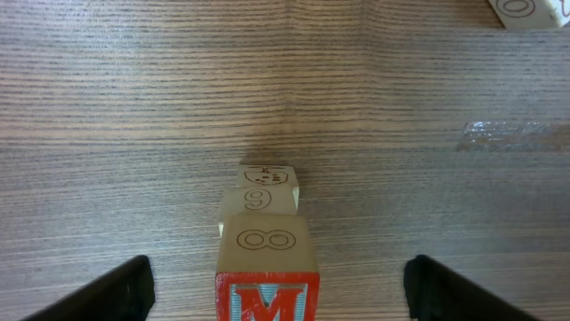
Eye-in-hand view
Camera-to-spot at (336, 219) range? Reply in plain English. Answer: I'd estimate 187 mm.
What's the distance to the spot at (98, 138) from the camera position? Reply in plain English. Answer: 158 mm, roughly.
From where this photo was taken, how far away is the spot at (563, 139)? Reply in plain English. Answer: The camera is 180 mm from the spot at (563, 139).
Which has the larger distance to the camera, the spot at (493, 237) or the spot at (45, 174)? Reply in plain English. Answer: It would be the spot at (493, 237).
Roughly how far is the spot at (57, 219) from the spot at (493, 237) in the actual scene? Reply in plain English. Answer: I'd say 275 mm.
